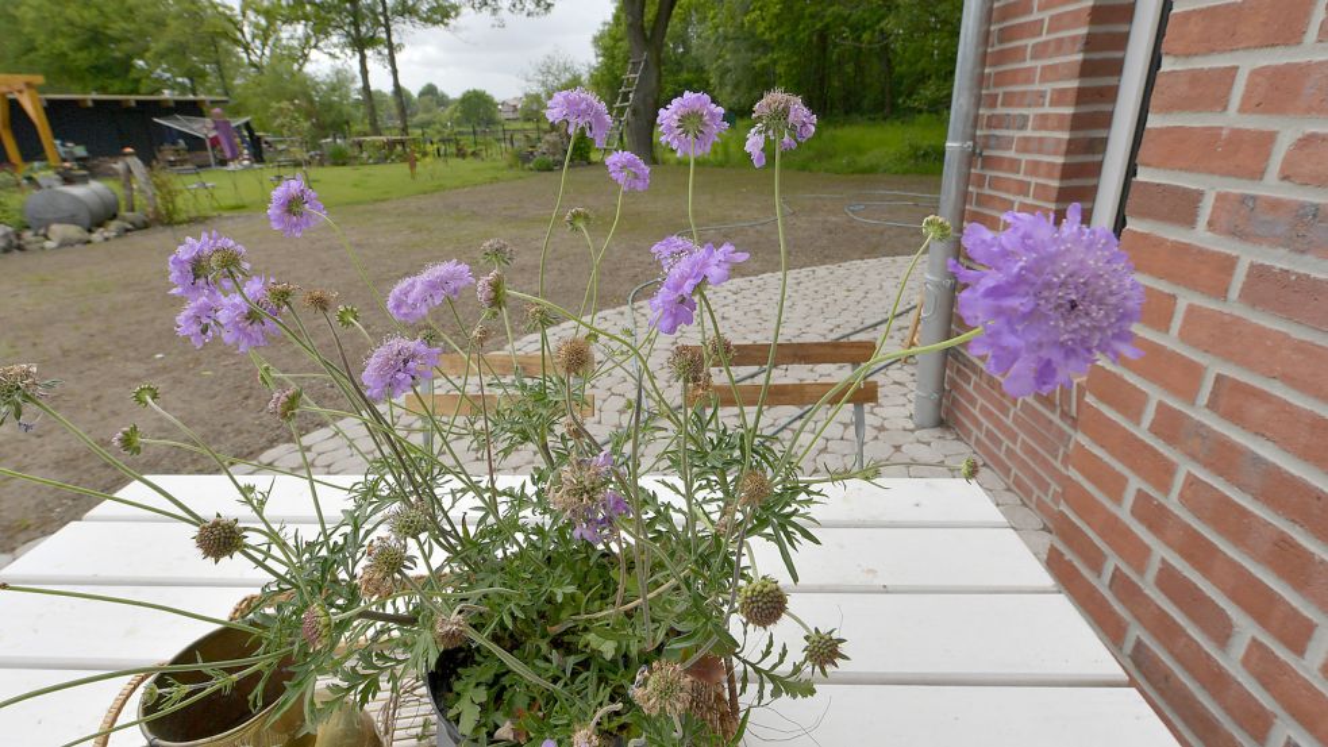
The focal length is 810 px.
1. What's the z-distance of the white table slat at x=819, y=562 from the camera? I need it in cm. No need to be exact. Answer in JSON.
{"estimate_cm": 61}
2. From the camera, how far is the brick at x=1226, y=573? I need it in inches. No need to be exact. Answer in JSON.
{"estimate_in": 22}
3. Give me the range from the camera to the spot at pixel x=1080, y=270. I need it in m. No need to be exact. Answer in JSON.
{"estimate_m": 0.30}
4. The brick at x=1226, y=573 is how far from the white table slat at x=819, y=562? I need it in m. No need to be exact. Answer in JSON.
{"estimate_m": 0.27}
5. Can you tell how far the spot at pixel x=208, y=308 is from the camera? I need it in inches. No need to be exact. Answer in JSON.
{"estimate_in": 18}
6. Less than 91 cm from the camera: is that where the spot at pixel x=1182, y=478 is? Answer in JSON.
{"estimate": true}
